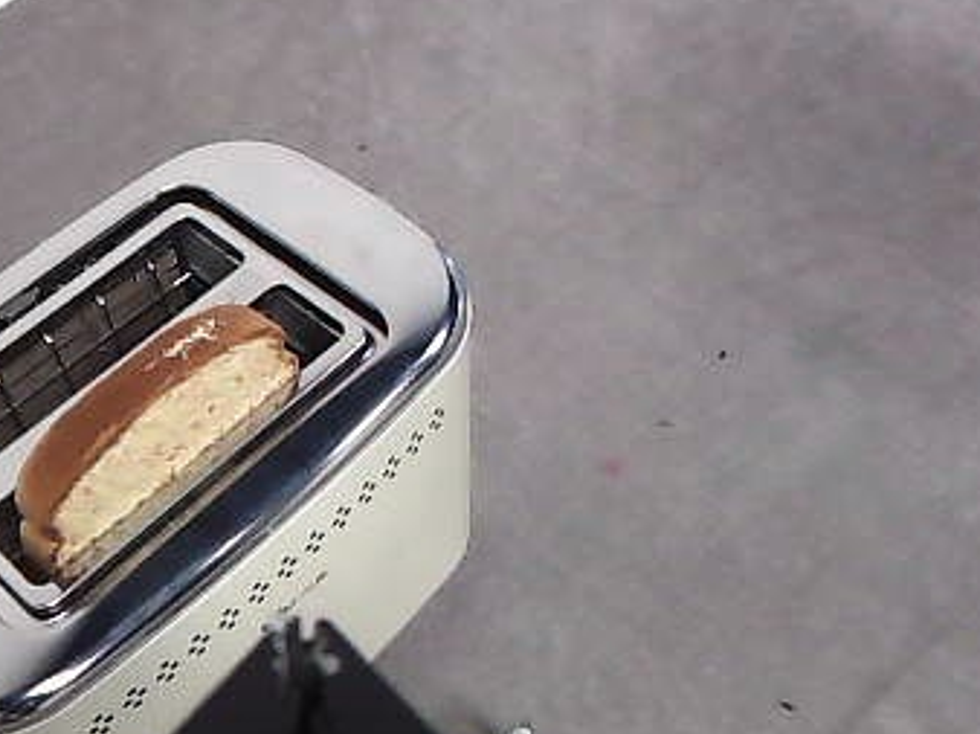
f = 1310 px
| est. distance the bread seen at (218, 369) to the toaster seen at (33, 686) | 11 cm. |
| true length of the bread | 10 cm. |
